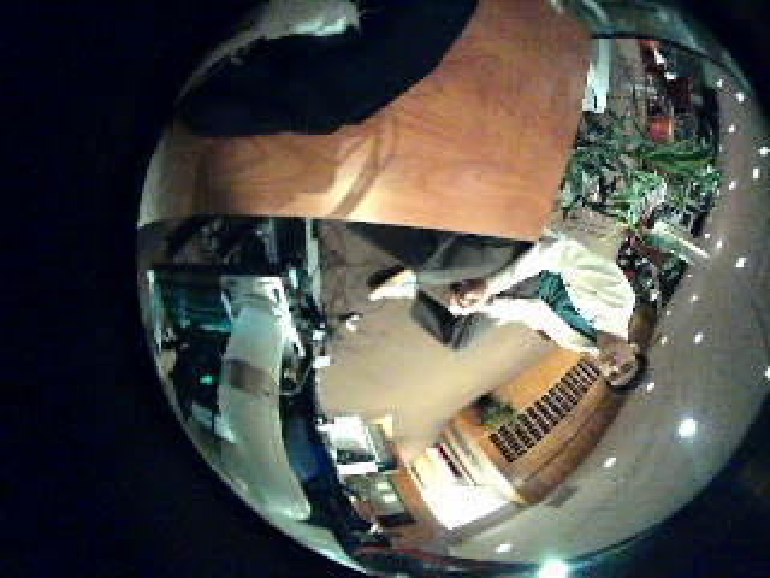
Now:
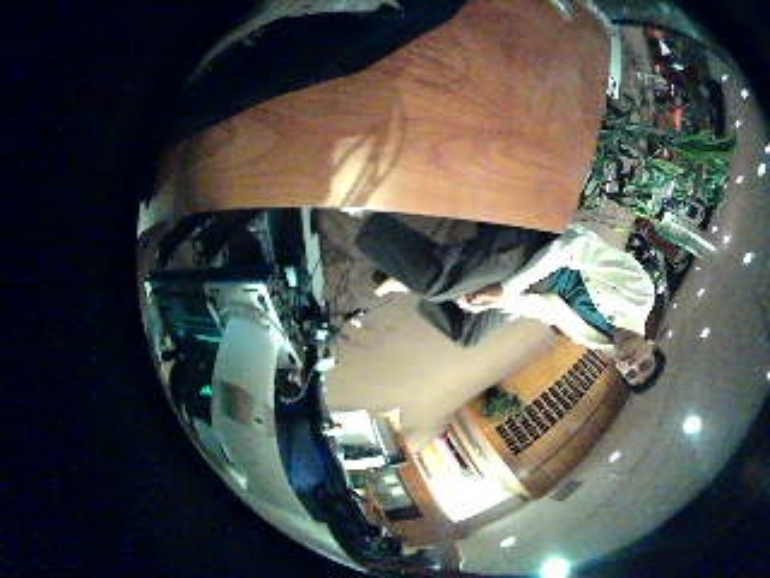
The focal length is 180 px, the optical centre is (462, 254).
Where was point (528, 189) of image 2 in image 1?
[499, 205]
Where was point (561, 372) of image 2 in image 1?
[554, 380]
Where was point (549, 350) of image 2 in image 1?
[540, 357]
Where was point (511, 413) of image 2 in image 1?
[504, 421]
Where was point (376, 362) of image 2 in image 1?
[369, 367]
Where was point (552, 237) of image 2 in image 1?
[529, 243]
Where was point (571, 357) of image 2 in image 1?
[564, 365]
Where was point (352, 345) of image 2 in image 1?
[346, 348]
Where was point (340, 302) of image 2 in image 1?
[336, 305]
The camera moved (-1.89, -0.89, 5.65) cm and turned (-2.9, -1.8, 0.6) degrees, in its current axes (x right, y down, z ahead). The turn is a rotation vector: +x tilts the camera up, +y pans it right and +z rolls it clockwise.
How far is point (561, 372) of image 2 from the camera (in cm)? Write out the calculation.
In image 1: (554, 380)
Lens distortion: too large to triangulate
Depth by eye ≈ 392.1 cm
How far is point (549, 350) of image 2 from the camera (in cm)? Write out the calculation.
In image 1: (540, 357)
Lens distortion: too large to triangulate
Depth by eye ≈ 445.9 cm
